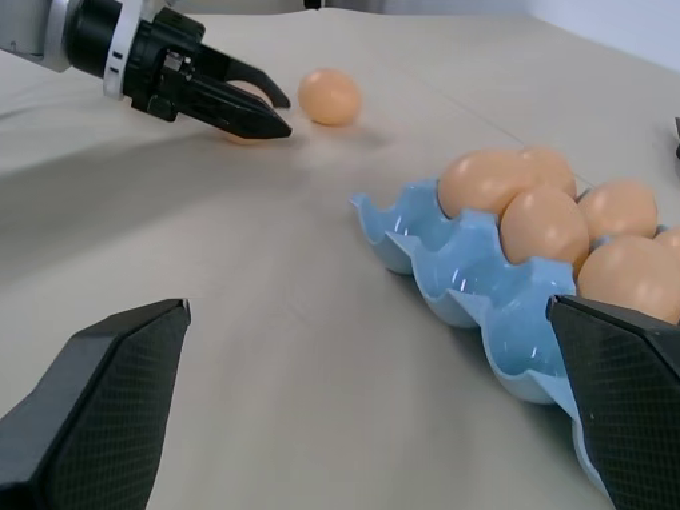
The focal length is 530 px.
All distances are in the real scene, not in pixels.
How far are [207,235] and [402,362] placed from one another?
12.6 centimetres

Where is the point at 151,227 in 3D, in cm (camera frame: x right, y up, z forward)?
(-10.0, 1.5, 28.3)

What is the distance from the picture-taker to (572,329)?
93 mm

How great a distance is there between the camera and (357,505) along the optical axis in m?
0.17

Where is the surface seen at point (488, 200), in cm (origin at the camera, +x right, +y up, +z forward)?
(7.5, 2.7, 26.5)

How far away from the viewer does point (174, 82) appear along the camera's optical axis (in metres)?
0.33

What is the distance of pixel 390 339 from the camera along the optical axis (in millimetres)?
234

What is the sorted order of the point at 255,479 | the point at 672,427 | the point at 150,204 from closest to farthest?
the point at 672,427
the point at 255,479
the point at 150,204

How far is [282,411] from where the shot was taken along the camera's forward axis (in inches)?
7.75

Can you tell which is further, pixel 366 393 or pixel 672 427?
pixel 366 393

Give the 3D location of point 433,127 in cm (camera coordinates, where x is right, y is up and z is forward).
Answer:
(7.8, 10.5, 43.9)

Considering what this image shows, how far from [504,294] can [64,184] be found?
25.2 centimetres

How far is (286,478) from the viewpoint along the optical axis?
17.5 cm

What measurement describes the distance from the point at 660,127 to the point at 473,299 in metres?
0.41

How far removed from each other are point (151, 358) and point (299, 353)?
142 mm

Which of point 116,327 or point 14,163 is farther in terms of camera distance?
point 14,163

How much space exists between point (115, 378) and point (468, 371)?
0.18m

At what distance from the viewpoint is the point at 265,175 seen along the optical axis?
34.2 cm

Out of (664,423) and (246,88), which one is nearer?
(664,423)

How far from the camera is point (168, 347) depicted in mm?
90

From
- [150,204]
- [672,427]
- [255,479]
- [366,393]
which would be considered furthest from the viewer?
[150,204]

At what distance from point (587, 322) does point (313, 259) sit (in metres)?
0.20

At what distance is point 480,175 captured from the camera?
270 millimetres
